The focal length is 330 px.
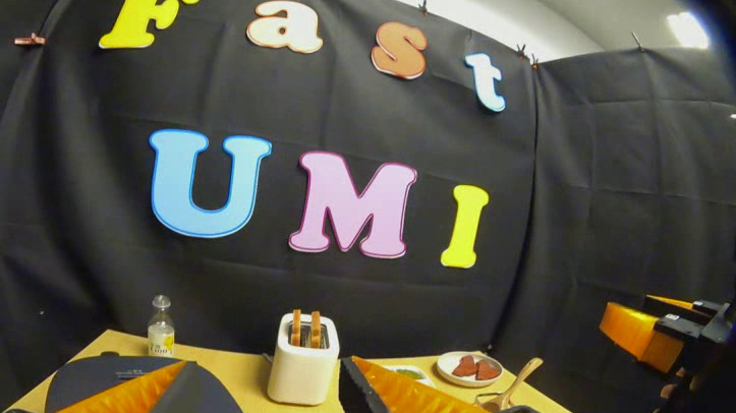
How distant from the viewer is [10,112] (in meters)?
0.478

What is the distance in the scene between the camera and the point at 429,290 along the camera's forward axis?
984 mm

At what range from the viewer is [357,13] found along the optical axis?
3.044 ft

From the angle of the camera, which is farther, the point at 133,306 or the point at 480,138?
the point at 480,138

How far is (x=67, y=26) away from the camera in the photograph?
0.571m

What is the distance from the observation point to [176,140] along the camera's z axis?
0.747 metres

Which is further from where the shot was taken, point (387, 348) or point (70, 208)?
point (387, 348)

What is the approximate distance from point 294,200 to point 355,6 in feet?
2.574

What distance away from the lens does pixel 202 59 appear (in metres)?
0.767

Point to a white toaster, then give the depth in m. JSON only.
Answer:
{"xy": [302, 361], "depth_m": 0.545}

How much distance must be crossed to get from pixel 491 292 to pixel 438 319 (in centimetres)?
23.5

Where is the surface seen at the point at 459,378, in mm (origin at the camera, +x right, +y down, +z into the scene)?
(283, 505, 742)

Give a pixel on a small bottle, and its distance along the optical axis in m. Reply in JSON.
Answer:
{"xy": [161, 329], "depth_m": 0.582}

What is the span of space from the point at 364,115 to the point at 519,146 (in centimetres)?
63.1

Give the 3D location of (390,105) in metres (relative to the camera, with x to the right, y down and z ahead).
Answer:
(0.082, -0.344, 0.950)

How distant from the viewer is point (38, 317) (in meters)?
0.541

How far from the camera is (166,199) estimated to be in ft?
2.401

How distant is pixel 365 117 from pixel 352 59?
8.67 inches
